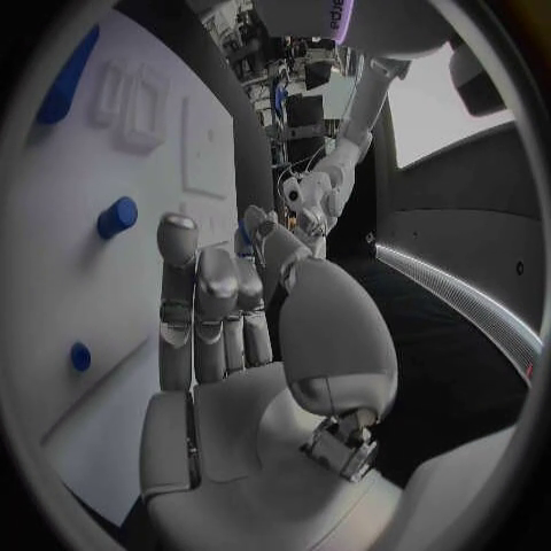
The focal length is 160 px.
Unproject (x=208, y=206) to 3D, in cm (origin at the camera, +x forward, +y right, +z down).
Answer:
(22.4, -9.8, -8.7)

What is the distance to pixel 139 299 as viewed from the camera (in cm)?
11.1

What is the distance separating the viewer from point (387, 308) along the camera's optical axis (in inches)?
51.93

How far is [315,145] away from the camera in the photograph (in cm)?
110.3

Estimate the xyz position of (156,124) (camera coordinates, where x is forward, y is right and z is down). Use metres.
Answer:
(0.106, -0.119, -0.126)

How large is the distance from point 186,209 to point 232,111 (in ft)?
0.853

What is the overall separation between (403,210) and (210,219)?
2956 millimetres

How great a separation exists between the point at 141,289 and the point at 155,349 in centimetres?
5.2

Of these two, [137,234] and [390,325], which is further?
[390,325]

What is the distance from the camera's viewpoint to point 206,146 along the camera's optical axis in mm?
205

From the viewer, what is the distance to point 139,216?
11.1cm

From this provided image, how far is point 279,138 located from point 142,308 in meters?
1.396

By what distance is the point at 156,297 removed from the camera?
0.133 metres

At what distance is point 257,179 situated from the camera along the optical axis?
47.6 cm

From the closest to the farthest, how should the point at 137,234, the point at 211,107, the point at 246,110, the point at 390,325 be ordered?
the point at 137,234 → the point at 211,107 → the point at 246,110 → the point at 390,325

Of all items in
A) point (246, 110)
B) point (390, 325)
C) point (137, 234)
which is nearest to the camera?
point (137, 234)

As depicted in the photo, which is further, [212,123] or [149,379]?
[212,123]

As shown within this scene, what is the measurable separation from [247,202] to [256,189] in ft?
0.327

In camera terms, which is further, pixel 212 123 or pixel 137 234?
pixel 212 123

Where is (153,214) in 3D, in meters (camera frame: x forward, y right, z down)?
(0.127, -0.120, -0.050)

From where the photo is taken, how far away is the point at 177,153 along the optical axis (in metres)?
0.149

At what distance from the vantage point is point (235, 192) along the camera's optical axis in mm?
326

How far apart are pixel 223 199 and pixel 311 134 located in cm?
117.8
